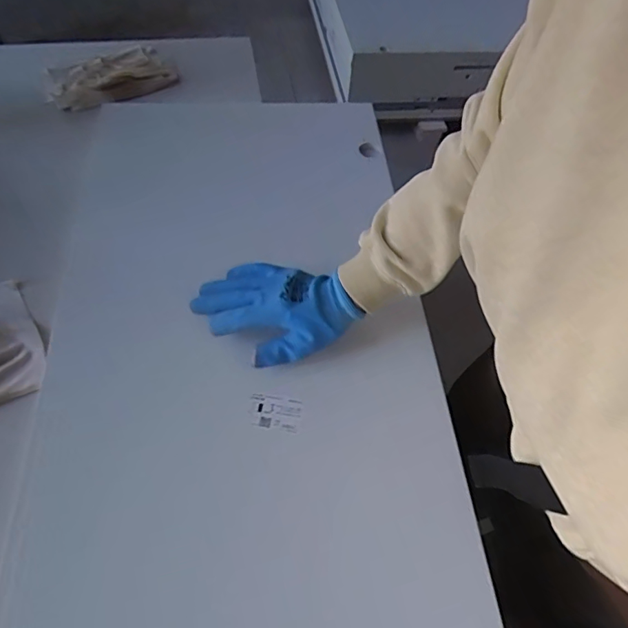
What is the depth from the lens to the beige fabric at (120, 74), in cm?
81.4
